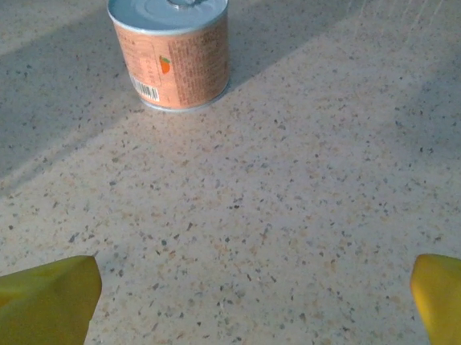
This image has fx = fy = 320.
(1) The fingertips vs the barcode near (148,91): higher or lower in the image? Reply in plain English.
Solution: In the image, the fingertips appear lower than the barcode near (148,91).
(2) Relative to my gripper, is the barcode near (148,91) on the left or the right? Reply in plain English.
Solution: From the hand's current position, the barcode near (148,91) is to the left.
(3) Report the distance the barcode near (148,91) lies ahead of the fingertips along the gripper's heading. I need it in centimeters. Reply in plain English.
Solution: Measured along the approach axis, the fingertips are short of the barcode near (148,91) by 14.2 centimeters.
